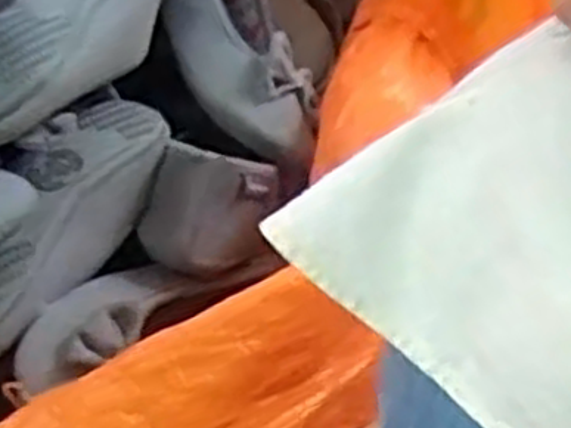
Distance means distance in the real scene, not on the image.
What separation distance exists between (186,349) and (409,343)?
7.23 inches

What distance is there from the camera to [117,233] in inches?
26.05

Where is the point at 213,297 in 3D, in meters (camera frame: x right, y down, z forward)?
(-0.047, 0.054, 0.674)

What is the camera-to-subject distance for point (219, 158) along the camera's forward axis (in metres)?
0.655

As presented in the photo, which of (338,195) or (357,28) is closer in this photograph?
(338,195)

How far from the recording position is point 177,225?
64.6 centimetres

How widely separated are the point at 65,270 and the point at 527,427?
0.405 metres

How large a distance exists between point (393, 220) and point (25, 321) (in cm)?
36.3

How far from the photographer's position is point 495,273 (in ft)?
0.918

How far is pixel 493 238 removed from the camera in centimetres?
27.8

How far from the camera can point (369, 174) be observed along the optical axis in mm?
305

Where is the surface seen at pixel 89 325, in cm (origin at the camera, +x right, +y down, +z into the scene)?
(-11.6, 6.6, 61.2)

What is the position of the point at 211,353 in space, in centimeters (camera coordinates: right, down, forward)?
(-3.4, 6.3, 47.4)

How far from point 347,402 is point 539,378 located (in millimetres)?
291

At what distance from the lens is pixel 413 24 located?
2.589 ft

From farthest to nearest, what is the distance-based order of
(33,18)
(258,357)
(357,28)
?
(357,28), (33,18), (258,357)

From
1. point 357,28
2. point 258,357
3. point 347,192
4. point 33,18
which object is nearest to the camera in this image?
point 347,192

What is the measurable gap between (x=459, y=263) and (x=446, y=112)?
0.042 metres

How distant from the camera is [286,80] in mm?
722

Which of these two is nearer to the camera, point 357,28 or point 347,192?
point 347,192

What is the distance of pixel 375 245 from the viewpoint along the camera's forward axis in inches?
12.01

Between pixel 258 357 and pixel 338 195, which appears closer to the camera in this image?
pixel 338 195
